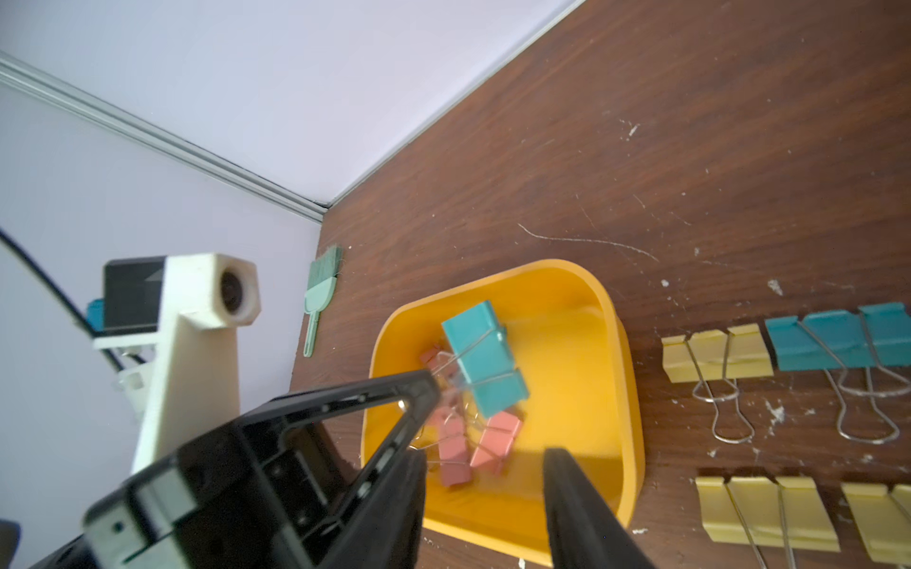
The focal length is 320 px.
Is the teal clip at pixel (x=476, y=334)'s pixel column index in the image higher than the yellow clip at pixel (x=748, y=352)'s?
No.
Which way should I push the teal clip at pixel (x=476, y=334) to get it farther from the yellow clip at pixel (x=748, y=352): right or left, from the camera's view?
Left.
